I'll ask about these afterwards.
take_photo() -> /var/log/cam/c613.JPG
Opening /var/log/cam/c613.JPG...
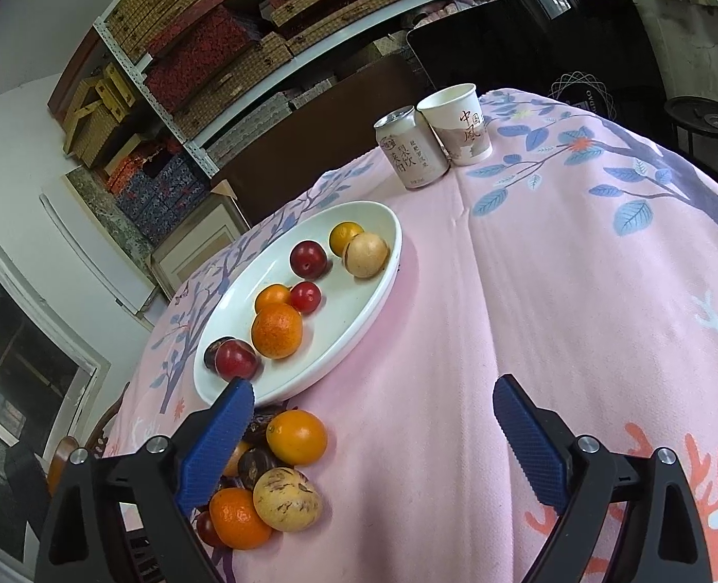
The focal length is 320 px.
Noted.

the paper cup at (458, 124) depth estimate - 29.6 centimetres
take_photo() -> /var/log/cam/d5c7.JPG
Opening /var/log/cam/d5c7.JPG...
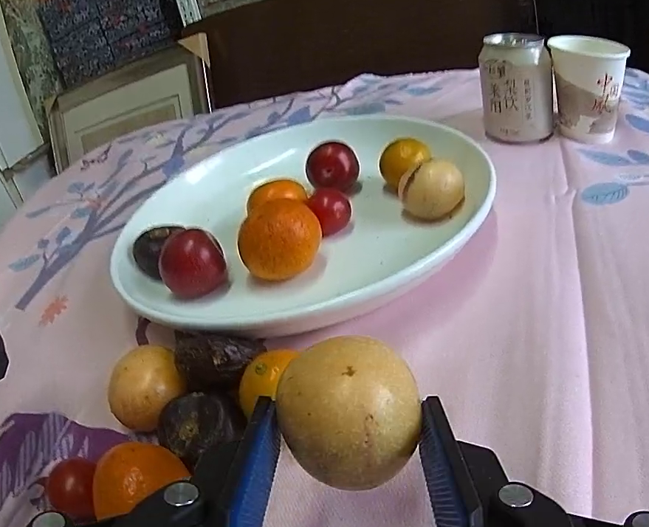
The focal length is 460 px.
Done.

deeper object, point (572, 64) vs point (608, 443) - point (572, 64)
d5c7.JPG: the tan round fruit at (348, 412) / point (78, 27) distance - 168.9 centimetres
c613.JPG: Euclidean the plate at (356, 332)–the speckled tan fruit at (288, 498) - 11.5 centimetres
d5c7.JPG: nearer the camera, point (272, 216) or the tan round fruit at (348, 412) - the tan round fruit at (348, 412)
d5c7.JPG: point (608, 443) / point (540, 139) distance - 29.8 centimetres
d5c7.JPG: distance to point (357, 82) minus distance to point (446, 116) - 14.8 centimetres
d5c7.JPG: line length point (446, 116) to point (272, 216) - 27.8 centimetres
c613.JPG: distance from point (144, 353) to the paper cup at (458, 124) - 67.6 centimetres
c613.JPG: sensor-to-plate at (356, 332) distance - 21.0 centimetres
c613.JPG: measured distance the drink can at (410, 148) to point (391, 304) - 19.0 centimetres
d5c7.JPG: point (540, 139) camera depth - 36.2 centimetres
